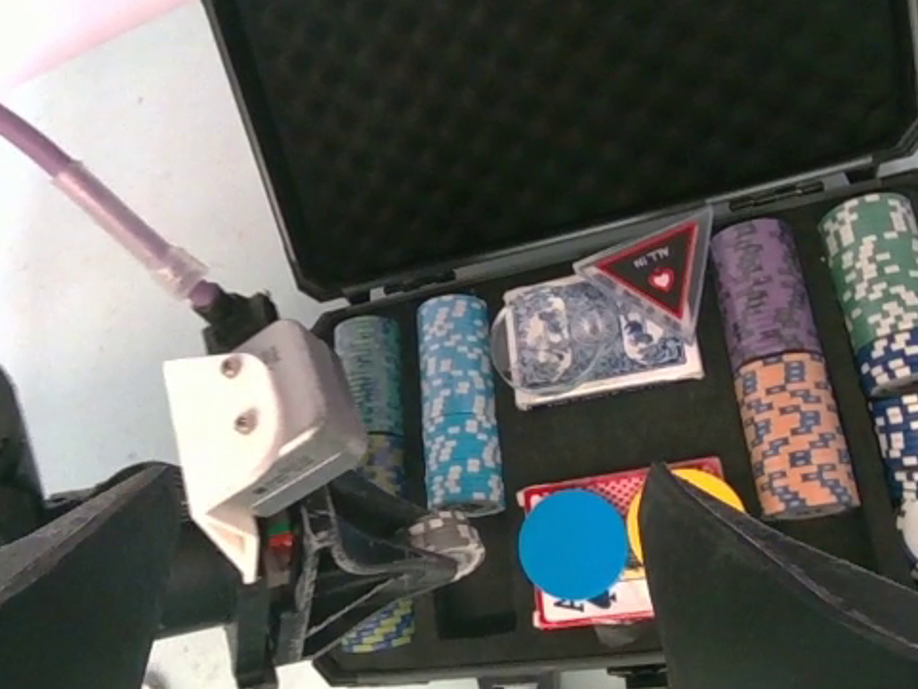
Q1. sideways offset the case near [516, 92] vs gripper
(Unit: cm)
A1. right by 5.6 cm

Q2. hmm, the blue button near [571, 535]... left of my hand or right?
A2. right

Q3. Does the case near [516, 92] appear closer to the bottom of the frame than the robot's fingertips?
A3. no

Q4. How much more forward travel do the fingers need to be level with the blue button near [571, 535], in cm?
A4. 10.4 cm

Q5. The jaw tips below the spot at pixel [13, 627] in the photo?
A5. no

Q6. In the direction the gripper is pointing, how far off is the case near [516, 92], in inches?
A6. 12.2 in

